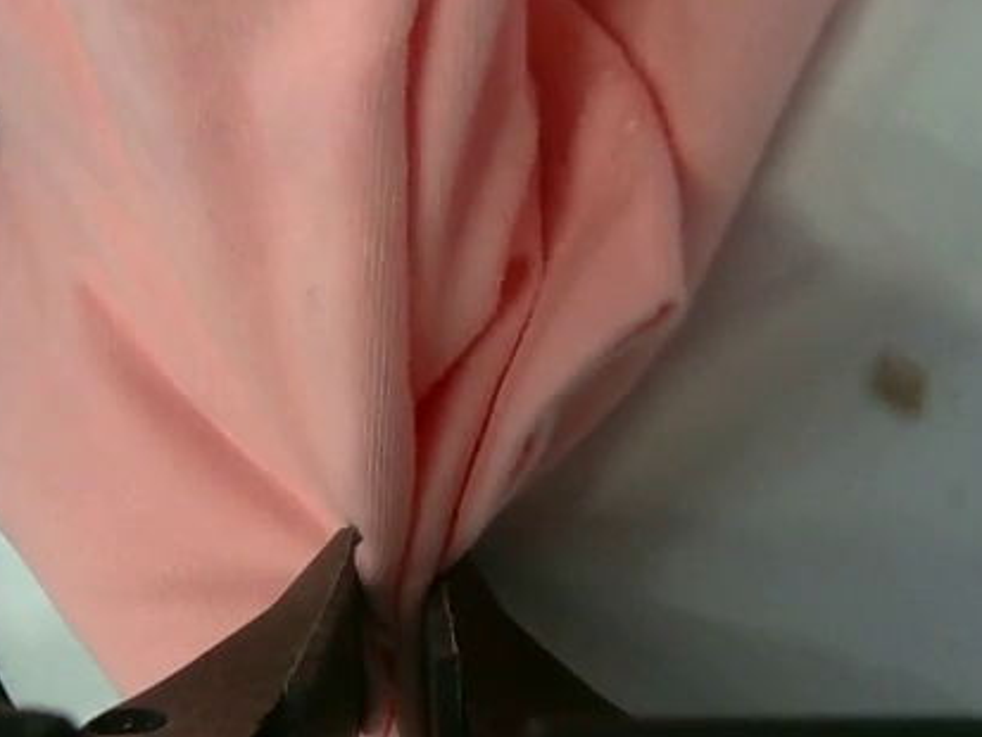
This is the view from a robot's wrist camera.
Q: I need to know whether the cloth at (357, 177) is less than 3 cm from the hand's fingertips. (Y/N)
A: N
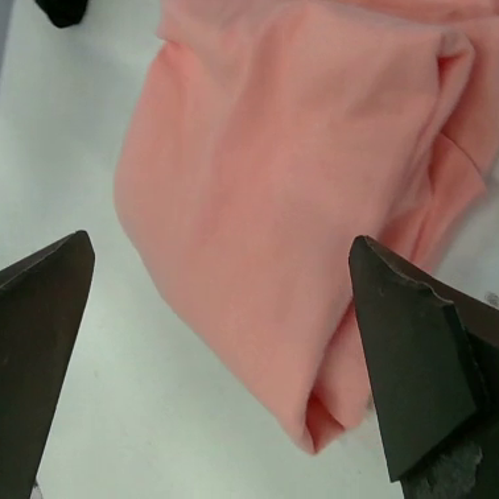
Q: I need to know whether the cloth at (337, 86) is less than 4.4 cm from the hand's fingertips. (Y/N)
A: N
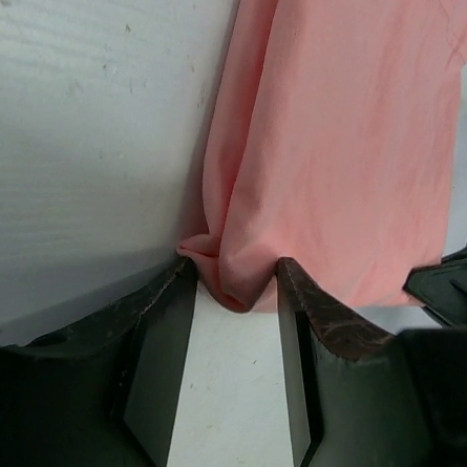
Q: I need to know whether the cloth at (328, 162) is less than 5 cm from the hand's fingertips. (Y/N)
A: N
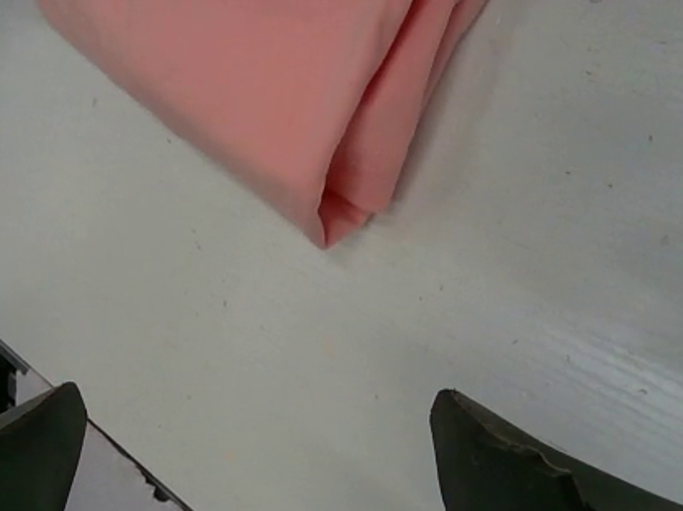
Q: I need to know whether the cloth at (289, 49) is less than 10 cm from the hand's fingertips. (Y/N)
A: N
